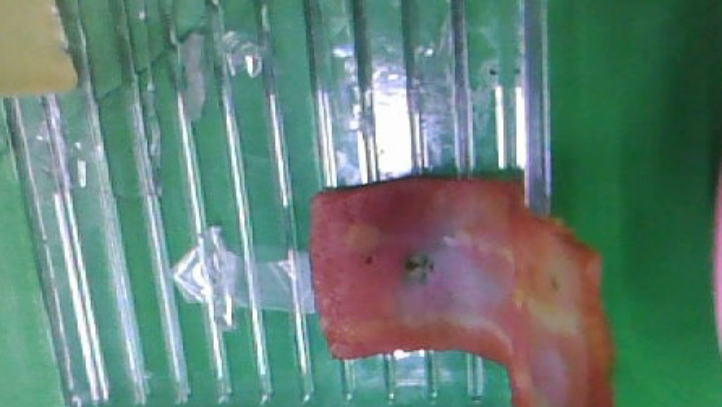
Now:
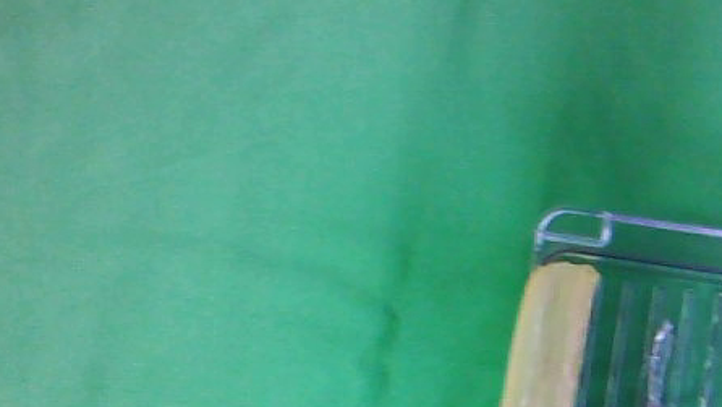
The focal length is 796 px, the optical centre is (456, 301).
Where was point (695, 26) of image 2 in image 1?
out of view
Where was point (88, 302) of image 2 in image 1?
out of view
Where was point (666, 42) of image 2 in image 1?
out of view
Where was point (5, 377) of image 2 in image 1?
out of view
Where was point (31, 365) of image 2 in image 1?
out of view
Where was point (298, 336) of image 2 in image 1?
out of view
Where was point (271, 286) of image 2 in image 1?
out of view
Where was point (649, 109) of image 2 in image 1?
out of view
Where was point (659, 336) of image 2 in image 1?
out of view
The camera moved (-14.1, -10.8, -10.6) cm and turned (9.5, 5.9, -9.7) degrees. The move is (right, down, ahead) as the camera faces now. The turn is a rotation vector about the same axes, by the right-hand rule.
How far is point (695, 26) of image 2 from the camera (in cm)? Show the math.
In image 1: out of view, so can't triangulate
Estimated depth ≈ 27.9 cm
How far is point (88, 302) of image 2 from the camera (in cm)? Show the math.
In image 1: out of view, so can't triangulate
Estimated depth ≈ 29.1 cm
